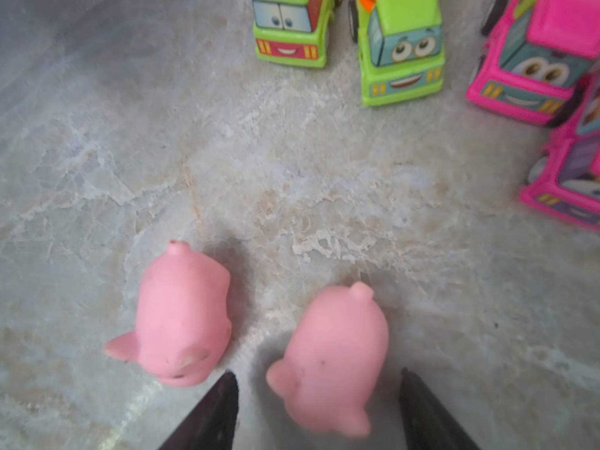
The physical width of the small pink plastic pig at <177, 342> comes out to 3.5 centimetres.
